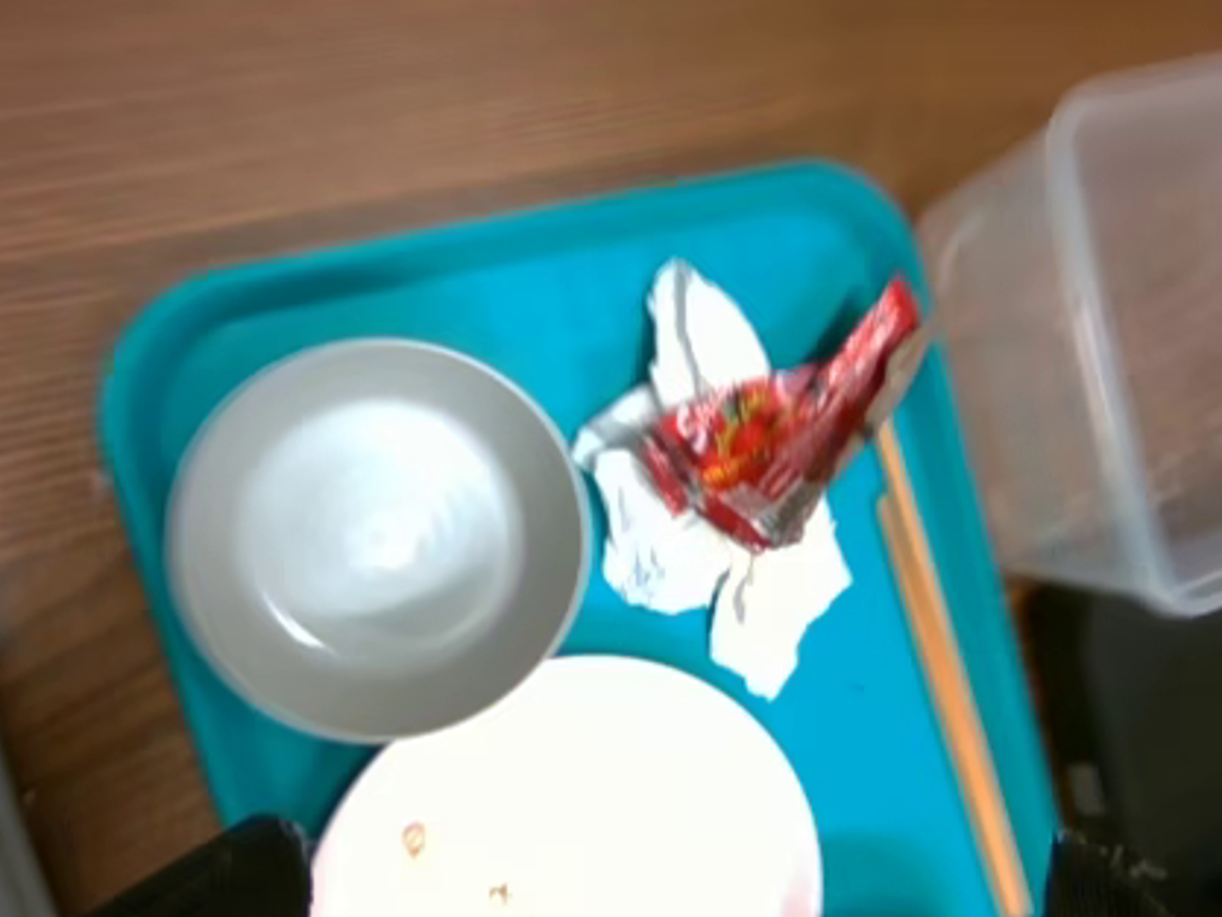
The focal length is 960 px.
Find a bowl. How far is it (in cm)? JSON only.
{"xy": [379, 522], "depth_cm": 30.9}
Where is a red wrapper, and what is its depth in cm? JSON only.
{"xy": [745, 452], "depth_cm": 33.7}
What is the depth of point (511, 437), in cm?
30.6
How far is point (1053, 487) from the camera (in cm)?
35.9
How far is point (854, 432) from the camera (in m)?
0.34
